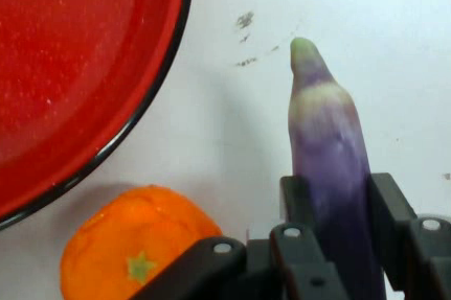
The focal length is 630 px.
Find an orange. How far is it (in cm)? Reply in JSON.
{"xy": [136, 249], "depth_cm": 21.3}
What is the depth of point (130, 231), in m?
0.216
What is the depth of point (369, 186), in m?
0.192
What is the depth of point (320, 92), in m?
0.201
